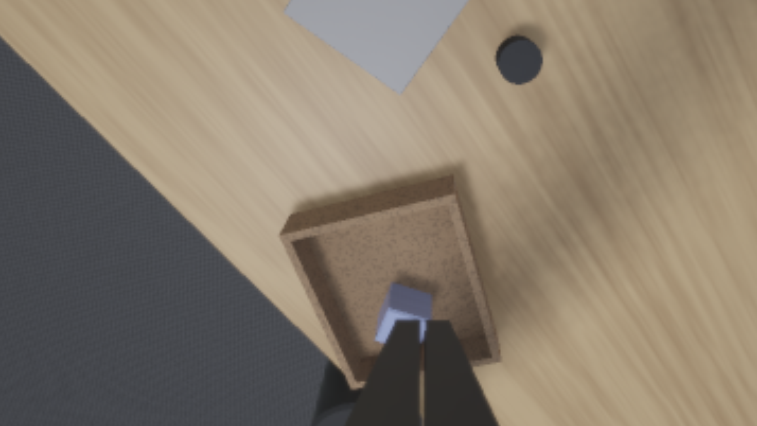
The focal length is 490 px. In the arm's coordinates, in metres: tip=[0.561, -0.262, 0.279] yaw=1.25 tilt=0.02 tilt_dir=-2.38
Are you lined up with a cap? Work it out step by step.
Cap: pixel (518, 60)
Going straight down, the gripper lands at: (429, 86)
Error right in the image: about 0.046 m
Error up in the image: about 0.018 m
Image right, in the arm's axes = (cos(yaw), sin(yaw)) = (cos(1.25), sin(1.25)) = (0.315, 0.949)
Image up, in the arm's axes = (-sin(yaw), cos(yaw)) = (-0.949, 0.315)
Move = error right * image right + error up * image up = 0.046 * (0.315, 0.949) + 0.018 * (-0.949, 0.315) = (-0.003, 0.049) m
New position = tip + move = (0.561, -0.262) + (-0.003, 0.049) = (0.558, -0.213) m
Distance to move = sqrt((-0.003)^2 + 0.049^2) = 0.049 m
Lined up (within 0.02 m)? 0.049 >= 0.02, so no
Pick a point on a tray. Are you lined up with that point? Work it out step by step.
Tray: pixel (386, 257)
Going straight down, the gripper lands at: (429, 86)
Error right in the image: about -0.027 m
Error up in the image: about -0.112 m
Image right, in the arm's axes = (cos(yaw), sin(yaw)) = (cos(1.25), sin(1.25)) = (0.315, 0.949)
Image up, in the arm's axes = (-sin(yaw), cos(yaw)) = (-0.949, 0.315)
Move = error right * image right + error up * image up = -0.027 * (0.315, 0.949) + (-0.112) * (-0.949, 0.315) = (0.098, -0.061) m
New position = tip + move = (0.561, -0.262) + (0.098, -0.061) = (0.659, -0.323) m
Distance to move = sqrt(0.098^2 + (-0.061)^2) = 0.115 m
Lined up (within 0.02 m)? 0.115 >= 0.02, so no
